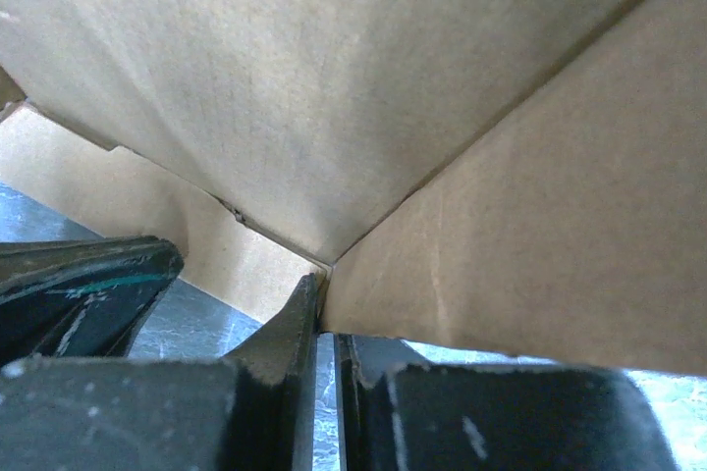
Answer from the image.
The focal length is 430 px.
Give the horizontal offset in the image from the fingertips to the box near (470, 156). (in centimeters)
That's 2.4 cm right.
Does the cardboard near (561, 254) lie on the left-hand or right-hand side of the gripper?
Right, no doubt.
